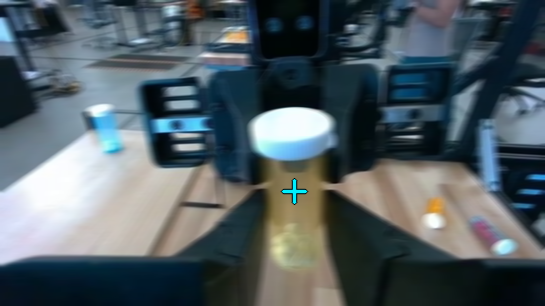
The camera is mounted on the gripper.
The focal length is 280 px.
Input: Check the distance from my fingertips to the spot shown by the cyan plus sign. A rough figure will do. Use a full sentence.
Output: The distance separating the spot shown by the cyan plus sign from the fingertips is 20 mm.
